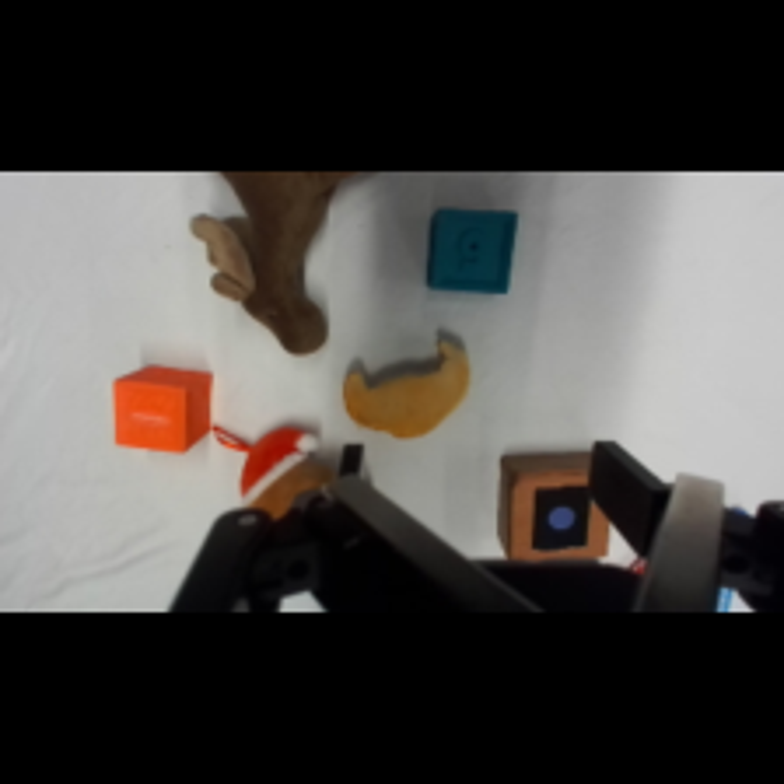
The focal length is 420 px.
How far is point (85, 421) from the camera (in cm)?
38.3
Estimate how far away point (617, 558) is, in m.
0.417
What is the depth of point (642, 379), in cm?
37.8
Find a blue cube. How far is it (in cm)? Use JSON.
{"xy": [474, 250], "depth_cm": 30.4}
